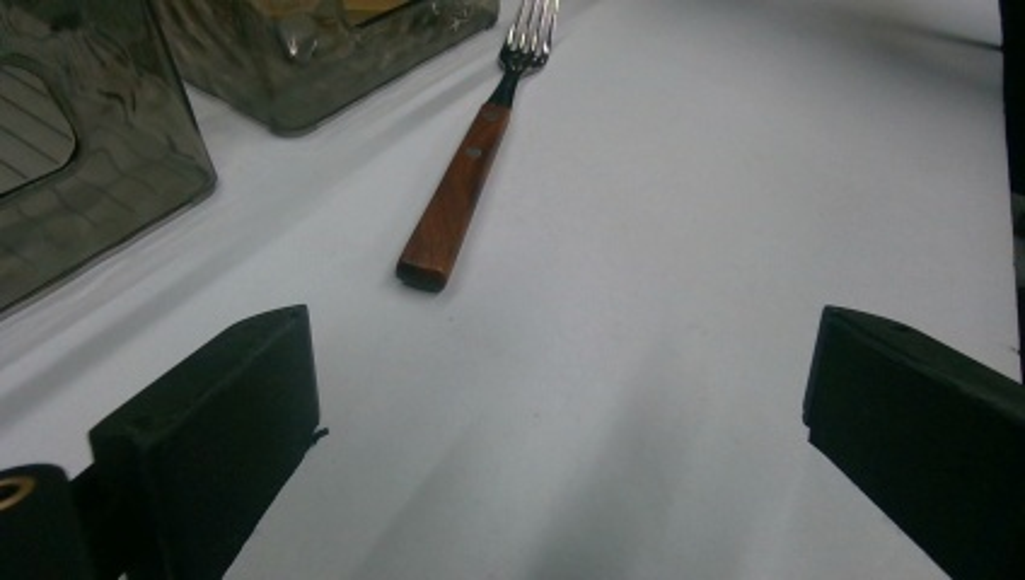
- What depth does the camera see the fork handle at? A rough figure will do.
- 0.16 m
